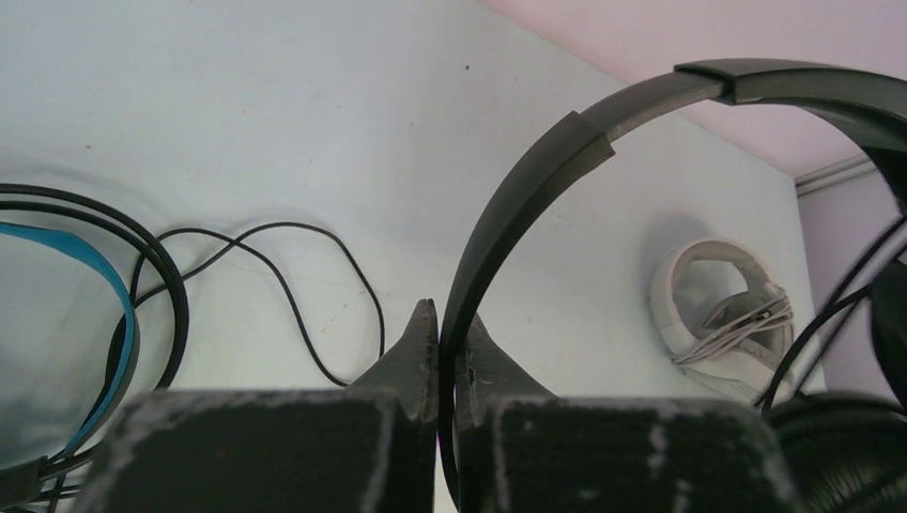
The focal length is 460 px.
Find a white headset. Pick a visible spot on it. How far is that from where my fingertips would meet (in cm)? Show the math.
Where the fingertips would meet: at (449, 312), depth ≈ 14.9 cm
White headset: at (728, 352), depth ≈ 50.0 cm
Ahead = object depth − fingertip depth = 50.0 − 14.9 = 35.1 cm
Right of the fingertips ≈ 30.0 cm
Down from the fingertips ≈ 8.6 cm
Straight-line distance = √(ahead² + right² + down²) = √(35.1² + 30.0² + 8.6²) = 47.0 cm
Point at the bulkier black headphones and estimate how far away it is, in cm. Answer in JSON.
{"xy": [839, 430], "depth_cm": 13.1}
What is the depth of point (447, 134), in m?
0.49
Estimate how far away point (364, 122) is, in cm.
45.0
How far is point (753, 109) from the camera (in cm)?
68.9
